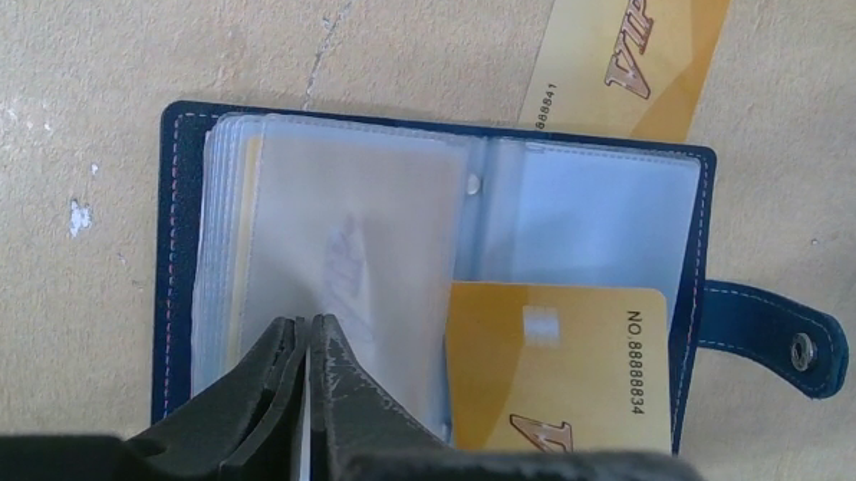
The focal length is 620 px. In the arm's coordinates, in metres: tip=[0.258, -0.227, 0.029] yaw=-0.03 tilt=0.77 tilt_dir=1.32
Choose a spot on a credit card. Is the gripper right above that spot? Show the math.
Credit card: at (555, 363)
Spot straight below the gripper: (296, 312)
Gap right in the picture ≈ 0.063 m
Gap up in the picture ≈ -0.011 m
Picture right, in the arm's axes = (cos(yaw), sin(yaw)) = (cos(-0.03), sin(-0.03)) = (1.000, -0.030)
Picture up, in the arm's axes = (-sin(yaw), cos(yaw)) = (0.030, 1.000)
Move = gap right * picture right + gap up * picture up = 0.063 * (1.000, -0.030) + (-0.011) * (0.030, 1.000) = (0.063, -0.013) m
Target = tip + move = (0.258, -0.227) + (0.063, -0.013) = (0.321, -0.240) m
Length of the move = sqrt(0.063^2 + (-0.013)^2) = 0.064 m
Lined up (within 0.02 m)? 0.064 >= 0.02, so no
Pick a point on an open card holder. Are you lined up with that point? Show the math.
Open card holder: at (183, 249)
Spot straight below the gripper: (296, 312)
Gap right in the picture ≈ -0.030 m
Gap up in the picture ≈ 0.018 m
Picture right, in the arm's axes = (cos(yaw), sin(yaw)) = (cos(-0.03), sin(-0.03)) = (1.000, -0.030)
Picture up, in the arm's axes = (-sin(yaw), cos(yaw)) = (0.030, 1.000)
Move = gap right * picture right + gap up * picture up = -0.030 * (1.000, -0.030) + 0.018 * (0.030, 1.000) = (-0.029, 0.019) m
Target = tip + move = (0.258, -0.227) + (-0.029, 0.019) = (0.229, -0.208) m
Length of the move = sqrt((-0.029)^2 + 0.019^2) = 0.035 m
Lined up (within 0.02 m)? 0.035 >= 0.02, so no
